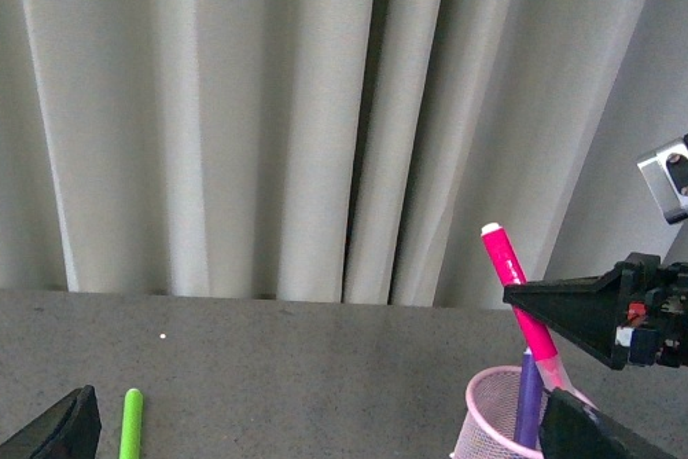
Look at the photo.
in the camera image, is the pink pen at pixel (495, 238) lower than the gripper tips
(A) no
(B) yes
(A) no

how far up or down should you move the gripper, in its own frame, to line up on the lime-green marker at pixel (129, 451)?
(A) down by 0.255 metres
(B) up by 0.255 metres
(A) down by 0.255 metres

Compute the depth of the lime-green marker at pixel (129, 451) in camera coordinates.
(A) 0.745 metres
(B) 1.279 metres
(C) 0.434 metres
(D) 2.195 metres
(C) 0.434 metres

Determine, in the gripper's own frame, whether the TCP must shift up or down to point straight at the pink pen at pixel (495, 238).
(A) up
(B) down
(B) down

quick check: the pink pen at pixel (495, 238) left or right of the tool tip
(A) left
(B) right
(B) right

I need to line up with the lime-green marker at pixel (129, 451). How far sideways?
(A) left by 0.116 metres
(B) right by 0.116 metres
(A) left by 0.116 metres

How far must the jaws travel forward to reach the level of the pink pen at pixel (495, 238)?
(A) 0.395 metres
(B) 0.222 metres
(B) 0.222 metres

